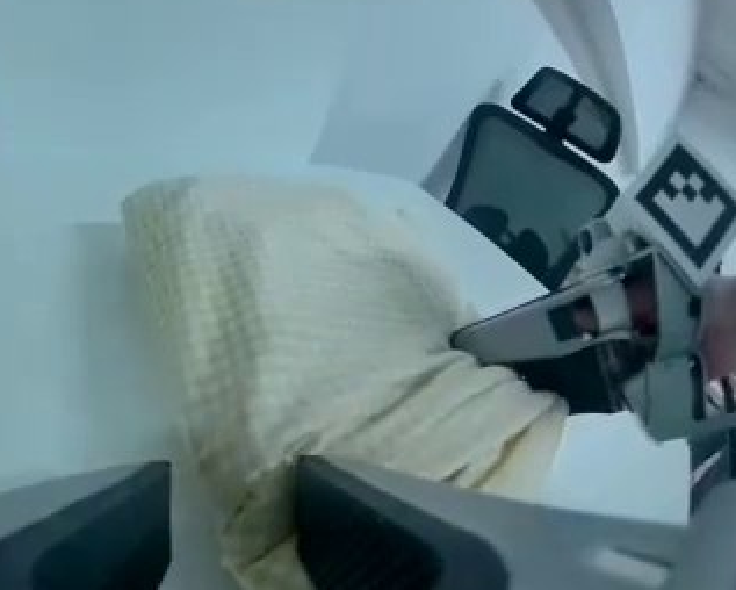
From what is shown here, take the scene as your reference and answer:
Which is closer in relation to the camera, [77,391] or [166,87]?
[77,391]

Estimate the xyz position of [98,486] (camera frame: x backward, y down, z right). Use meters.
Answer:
(-0.059, 0.046, -0.058)

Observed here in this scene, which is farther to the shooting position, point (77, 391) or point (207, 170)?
point (207, 170)

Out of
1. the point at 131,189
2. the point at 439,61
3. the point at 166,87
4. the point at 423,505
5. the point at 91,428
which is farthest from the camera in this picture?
the point at 439,61

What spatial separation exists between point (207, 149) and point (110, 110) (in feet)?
0.411

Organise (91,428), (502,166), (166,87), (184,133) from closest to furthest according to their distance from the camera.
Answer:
1. (91,428)
2. (166,87)
3. (184,133)
4. (502,166)

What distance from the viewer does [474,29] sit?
809 mm

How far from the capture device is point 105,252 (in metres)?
0.164

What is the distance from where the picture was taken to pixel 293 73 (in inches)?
14.85

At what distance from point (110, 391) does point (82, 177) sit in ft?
0.709

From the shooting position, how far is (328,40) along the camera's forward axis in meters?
0.378

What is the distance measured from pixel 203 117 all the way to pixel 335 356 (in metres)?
0.335

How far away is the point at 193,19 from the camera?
260mm

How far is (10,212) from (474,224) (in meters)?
1.120

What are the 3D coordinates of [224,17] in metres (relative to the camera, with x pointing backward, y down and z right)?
(-0.279, -0.284, -0.122)

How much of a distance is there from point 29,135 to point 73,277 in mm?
229

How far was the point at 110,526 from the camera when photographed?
52 mm

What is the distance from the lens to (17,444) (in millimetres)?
76

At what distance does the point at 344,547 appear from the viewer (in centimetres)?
7.4

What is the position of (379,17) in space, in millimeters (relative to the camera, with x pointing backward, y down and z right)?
(-608, -537, 60)

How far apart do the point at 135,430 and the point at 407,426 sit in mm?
112

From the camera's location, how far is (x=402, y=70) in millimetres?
744
